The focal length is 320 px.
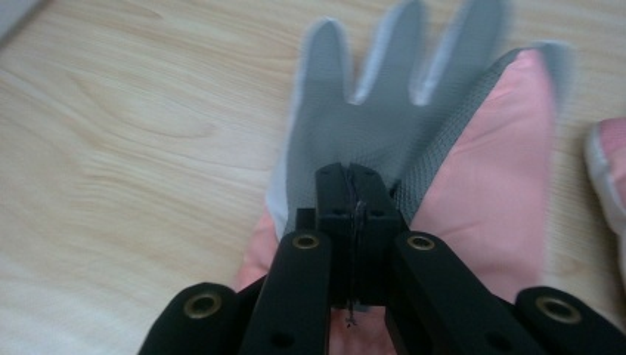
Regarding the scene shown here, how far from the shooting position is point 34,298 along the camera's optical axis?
0.14 m

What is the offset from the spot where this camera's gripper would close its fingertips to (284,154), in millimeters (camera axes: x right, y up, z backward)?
(-23, 18, -45)

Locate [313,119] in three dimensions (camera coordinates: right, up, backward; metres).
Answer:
(0.001, 0.028, -0.153)

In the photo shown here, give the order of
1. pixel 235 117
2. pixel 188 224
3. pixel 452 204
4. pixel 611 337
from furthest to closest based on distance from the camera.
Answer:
pixel 235 117 → pixel 188 224 → pixel 452 204 → pixel 611 337

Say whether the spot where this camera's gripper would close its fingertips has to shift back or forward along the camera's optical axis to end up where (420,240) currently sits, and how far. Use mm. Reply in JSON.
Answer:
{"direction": "back", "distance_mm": 38}

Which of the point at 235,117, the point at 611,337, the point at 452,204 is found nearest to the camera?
the point at 611,337

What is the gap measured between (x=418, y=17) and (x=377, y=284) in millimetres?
140

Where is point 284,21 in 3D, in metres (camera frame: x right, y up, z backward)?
(-0.017, 0.094, -0.193)

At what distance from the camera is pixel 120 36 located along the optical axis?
0.20m

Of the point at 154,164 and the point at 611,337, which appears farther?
the point at 154,164

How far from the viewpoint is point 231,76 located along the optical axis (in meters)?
0.18

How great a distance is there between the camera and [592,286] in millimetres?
128

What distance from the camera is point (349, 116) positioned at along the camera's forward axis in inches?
6.02

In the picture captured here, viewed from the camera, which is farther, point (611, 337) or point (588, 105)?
point (588, 105)

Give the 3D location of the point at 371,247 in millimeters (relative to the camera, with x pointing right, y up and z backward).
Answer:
(14, -17, -79)

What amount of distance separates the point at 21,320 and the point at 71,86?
0.12m

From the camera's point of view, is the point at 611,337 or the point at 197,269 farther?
the point at 197,269

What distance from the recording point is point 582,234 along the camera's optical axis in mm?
136

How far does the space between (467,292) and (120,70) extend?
206 millimetres

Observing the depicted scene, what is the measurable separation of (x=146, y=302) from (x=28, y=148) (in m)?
0.11

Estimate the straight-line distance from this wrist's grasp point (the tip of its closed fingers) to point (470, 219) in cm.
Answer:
5.3

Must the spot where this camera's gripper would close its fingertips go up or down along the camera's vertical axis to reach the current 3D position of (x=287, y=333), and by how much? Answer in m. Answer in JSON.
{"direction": "down", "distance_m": 0.017}

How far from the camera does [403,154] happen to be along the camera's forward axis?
0.15 m

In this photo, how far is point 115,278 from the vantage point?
140 millimetres

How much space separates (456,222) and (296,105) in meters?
0.09

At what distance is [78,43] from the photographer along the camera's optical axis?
19.5cm
